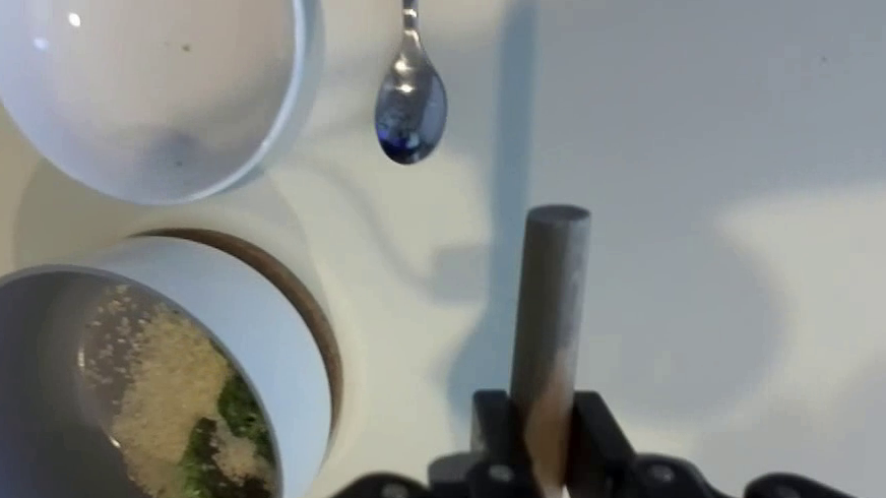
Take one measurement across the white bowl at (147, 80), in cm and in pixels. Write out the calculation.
Physical span ~ 16.4 cm
Opposite edges: (0, 98), (301, 98)
Apparent span = 301 - 0 = 301 px
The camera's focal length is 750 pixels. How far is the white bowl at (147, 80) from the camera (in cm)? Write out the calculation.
Distance = focal length * physical span / apparent span = 750 * 16.4 / 301 = 40.9 cm
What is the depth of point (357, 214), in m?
0.433
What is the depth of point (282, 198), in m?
0.438
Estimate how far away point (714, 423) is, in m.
0.437
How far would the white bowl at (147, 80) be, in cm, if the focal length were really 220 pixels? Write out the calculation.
Distance = focal length * physical span / apparent span = 220 * 16.4 / 301 = 12.0 cm
